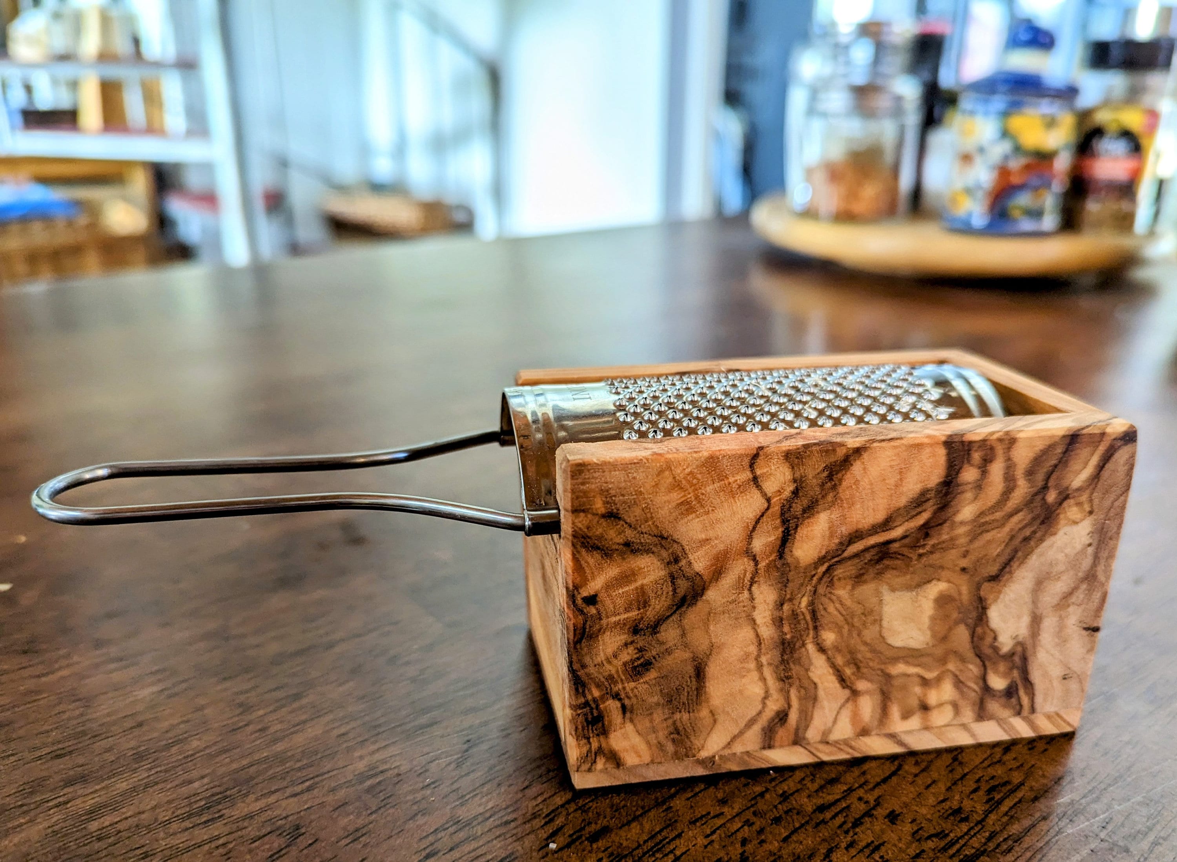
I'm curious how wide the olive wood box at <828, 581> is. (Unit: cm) about 7.7 cm
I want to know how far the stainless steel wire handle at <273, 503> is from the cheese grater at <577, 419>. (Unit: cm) about 6.0 cm
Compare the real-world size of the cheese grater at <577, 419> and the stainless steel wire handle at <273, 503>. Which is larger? the cheese grater
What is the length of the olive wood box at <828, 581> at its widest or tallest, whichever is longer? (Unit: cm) about 11.4 cm
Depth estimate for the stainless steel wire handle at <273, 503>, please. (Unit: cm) about 22.9 cm
